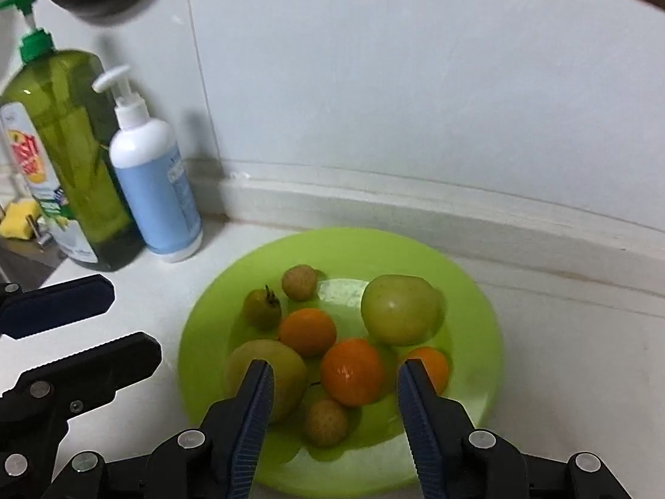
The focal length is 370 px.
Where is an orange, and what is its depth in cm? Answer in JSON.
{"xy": [353, 372], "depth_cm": 20.1}
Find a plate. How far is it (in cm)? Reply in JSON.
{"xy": [475, 378], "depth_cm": 21.4}
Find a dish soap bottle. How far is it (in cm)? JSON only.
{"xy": [70, 155], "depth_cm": 24.3}
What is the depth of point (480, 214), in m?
0.289
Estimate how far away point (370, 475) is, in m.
0.177
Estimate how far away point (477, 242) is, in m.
0.304
